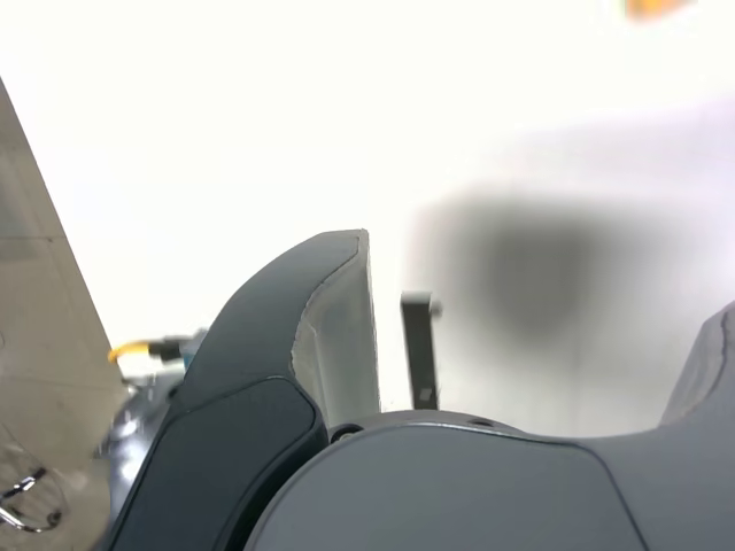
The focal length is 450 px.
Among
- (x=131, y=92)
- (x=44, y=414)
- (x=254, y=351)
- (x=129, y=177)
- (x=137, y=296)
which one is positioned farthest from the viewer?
(x=44, y=414)

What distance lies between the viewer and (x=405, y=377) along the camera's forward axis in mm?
332

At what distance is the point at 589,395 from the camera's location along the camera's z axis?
297 millimetres

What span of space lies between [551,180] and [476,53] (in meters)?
0.08

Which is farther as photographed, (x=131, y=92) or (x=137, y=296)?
(x=137, y=296)

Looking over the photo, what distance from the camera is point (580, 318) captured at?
27.6 centimetres

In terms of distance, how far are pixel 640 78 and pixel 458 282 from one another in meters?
0.14

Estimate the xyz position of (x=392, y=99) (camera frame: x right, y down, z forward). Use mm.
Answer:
(16, -99, 251)

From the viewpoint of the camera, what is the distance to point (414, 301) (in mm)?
303

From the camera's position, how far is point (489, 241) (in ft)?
0.89

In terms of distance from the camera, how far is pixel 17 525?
2.14 metres

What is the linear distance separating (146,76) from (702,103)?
1.033 feet

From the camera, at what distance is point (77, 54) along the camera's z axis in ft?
0.96

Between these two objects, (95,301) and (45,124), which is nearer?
(45,124)

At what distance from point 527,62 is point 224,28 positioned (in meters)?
0.17

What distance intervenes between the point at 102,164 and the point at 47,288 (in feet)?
4.72

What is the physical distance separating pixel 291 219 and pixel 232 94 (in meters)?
0.09

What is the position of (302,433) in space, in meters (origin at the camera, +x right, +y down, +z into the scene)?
(-0.009, 0.023, 0.067)

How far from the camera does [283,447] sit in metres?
0.07

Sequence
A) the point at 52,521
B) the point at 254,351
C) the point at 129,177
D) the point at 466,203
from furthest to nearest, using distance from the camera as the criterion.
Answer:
the point at 52,521 > the point at 129,177 > the point at 466,203 > the point at 254,351

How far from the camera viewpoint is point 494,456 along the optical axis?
57 millimetres

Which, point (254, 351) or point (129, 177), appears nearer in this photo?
point (254, 351)

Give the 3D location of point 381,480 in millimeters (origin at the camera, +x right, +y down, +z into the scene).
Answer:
(2, 26, 56)
